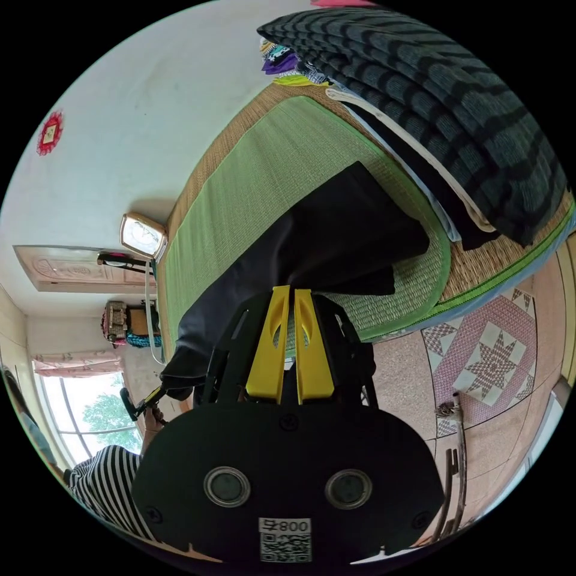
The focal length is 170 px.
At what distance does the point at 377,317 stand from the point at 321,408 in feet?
0.66

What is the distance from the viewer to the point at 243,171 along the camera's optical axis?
0.41 metres

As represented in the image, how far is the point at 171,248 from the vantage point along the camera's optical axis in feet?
2.69

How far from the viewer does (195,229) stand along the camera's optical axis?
59.3cm

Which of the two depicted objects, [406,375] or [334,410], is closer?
[334,410]

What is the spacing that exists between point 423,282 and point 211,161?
33.59 inches

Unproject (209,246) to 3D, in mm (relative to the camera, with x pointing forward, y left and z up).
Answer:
(513, 265, 154)

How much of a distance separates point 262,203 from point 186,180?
0.77 metres

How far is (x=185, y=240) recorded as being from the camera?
670 millimetres

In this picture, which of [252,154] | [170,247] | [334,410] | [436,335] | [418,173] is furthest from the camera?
[170,247]

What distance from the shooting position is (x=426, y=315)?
17.9 cm

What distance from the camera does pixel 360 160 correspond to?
220mm

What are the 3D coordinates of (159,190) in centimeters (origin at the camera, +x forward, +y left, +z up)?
(68.3, 74.5, 58.8)

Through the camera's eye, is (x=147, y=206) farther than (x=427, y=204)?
Yes

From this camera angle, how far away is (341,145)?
23.5cm

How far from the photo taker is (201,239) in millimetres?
553

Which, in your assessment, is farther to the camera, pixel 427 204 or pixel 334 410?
pixel 427 204

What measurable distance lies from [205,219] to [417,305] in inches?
26.07

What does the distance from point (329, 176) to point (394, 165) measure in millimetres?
118

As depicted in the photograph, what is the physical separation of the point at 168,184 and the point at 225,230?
2.260ft

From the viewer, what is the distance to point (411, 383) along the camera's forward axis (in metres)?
0.60

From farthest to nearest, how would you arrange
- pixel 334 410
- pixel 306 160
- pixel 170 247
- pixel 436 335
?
pixel 170 247 > pixel 436 335 > pixel 306 160 > pixel 334 410

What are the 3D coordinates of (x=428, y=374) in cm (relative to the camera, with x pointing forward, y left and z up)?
(55.7, -64.5, -37.5)
